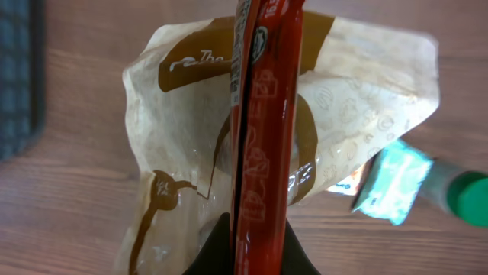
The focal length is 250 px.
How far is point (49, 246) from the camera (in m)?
0.399
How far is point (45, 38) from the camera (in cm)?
33.6
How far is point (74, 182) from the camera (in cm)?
37.8
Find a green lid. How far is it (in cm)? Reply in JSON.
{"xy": [468, 189], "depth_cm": 30.2}
